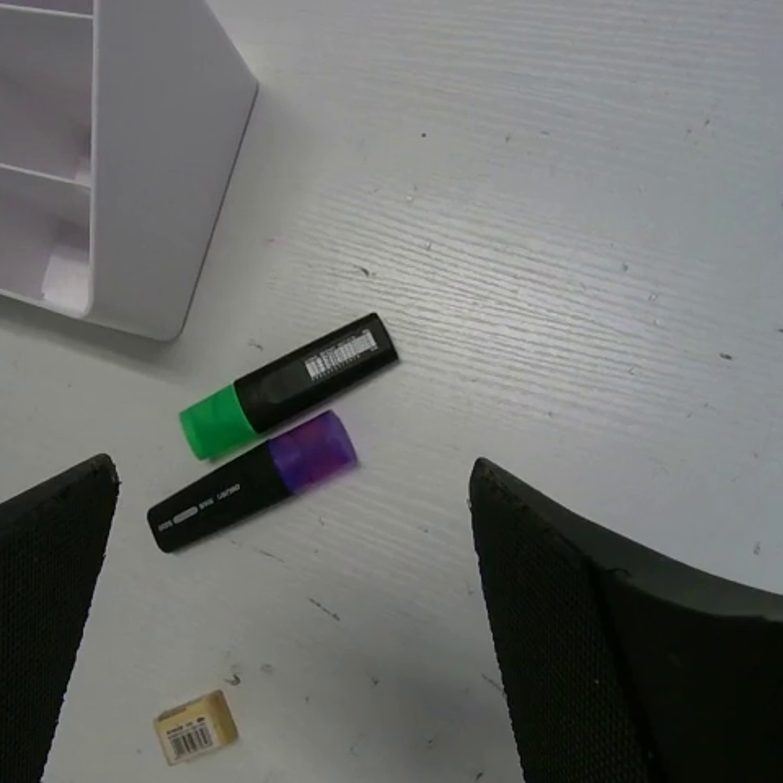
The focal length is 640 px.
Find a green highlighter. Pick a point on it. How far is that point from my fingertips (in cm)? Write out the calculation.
Where the fingertips would meet: pixel (291, 472), depth ~ 14.9 cm
Green highlighter: pixel (286, 387), depth ~ 28.4 cm
Ahead = object depth - fingertip depth = 28.4 - 14.9 = 13.5 cm
Right of the fingertips ~ -0.8 cm
Down from the fingertips ~ -2.3 cm
Total distance = sqrt(ahead**2 + right**2 + down**2) = sqrt(13.5**2 + (-0.8)**2 + (-2.3)**2) = 13.7 cm
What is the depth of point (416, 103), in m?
0.290
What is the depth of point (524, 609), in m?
0.110
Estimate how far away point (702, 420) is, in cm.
24.5
